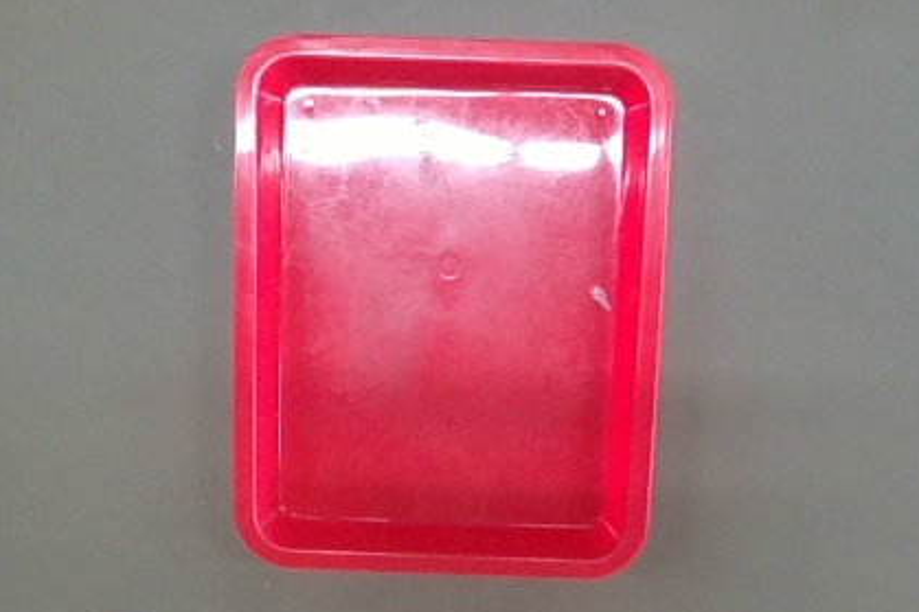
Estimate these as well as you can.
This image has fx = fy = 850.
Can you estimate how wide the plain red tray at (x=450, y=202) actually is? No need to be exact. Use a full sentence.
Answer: The true width of the plain red tray at (x=450, y=202) is 262 mm.
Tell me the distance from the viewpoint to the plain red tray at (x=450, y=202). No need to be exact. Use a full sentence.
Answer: The image puts the plain red tray at (x=450, y=202) at a depth of 548 mm.
